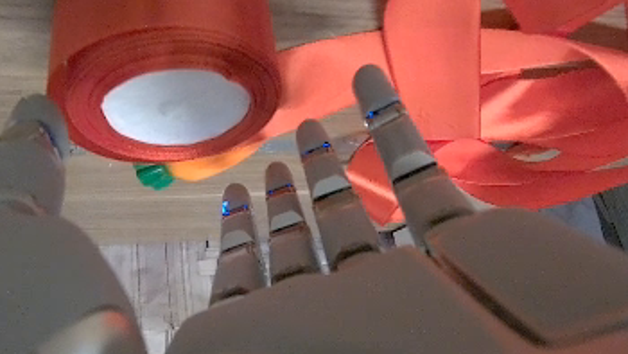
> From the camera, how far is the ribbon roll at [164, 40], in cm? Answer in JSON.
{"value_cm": 12}
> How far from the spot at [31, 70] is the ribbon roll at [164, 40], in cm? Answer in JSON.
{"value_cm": 10}
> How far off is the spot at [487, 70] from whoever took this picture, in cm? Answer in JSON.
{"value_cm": 24}
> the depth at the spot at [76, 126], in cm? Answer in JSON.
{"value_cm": 14}
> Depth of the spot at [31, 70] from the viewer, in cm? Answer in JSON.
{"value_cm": 17}
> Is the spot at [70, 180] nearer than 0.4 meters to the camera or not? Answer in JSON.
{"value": true}
